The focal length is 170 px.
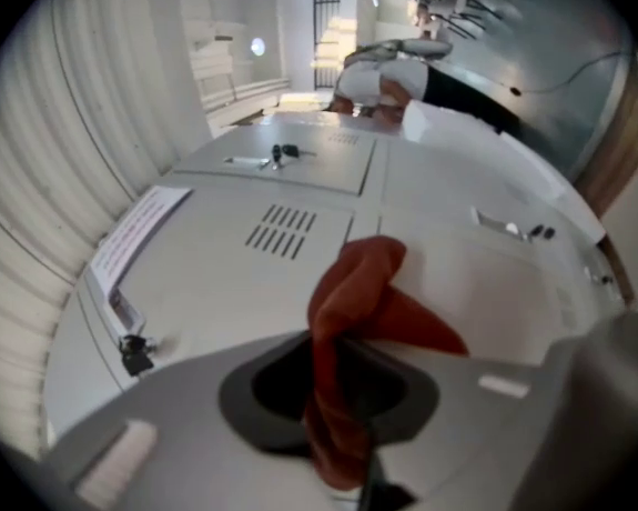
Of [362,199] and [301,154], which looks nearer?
[362,199]

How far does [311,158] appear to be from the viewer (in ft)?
0.884

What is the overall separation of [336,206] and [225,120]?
4575 mm

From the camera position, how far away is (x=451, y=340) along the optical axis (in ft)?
0.363

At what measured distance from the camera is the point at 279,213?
0.195 meters

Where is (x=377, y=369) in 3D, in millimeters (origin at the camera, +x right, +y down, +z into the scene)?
(25, 49, 62)

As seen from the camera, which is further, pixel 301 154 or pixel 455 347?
pixel 301 154

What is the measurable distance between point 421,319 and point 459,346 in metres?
0.054

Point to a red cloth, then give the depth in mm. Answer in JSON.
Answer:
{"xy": [357, 298], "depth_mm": 102}

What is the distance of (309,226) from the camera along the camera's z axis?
0.183 metres

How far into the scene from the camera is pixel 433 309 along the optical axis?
127 millimetres

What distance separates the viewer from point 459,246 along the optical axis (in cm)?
16.2

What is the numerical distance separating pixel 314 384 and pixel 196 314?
119mm

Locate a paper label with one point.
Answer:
(135,234)

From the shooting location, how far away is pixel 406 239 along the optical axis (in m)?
0.169

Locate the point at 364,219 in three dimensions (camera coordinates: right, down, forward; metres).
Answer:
(0.053, -0.042, 0.187)

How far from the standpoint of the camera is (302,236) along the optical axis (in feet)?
0.574

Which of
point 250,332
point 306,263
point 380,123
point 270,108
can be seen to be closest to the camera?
point 250,332

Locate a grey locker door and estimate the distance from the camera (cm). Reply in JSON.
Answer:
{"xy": [224, 262], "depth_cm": 16.0}

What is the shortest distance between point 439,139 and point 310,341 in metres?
0.550
